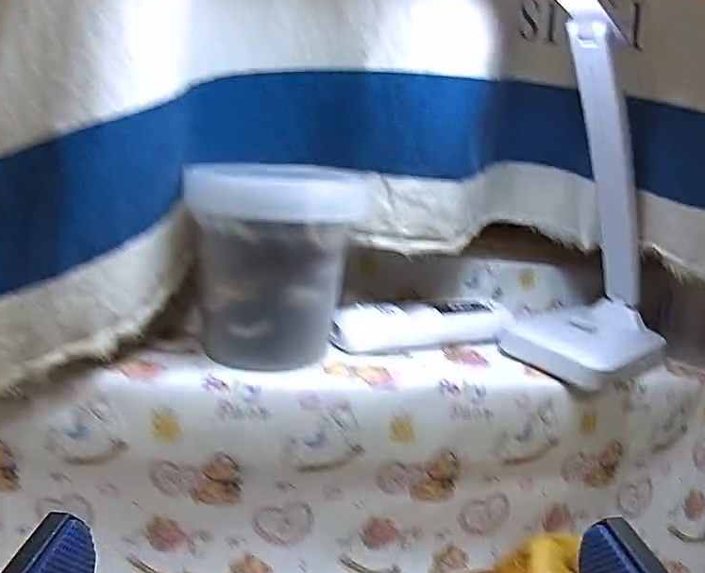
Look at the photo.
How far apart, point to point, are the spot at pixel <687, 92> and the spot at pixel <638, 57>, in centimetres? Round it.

Around 4cm.

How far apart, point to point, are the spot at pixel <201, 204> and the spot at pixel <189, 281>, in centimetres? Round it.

Around 6cm.

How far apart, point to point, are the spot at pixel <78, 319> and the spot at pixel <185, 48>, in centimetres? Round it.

Around 15cm.

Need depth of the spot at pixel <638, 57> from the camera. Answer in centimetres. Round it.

I'd estimate 33cm.

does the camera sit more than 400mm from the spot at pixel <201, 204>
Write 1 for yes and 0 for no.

0

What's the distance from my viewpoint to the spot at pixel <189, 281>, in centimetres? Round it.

34cm from the camera.

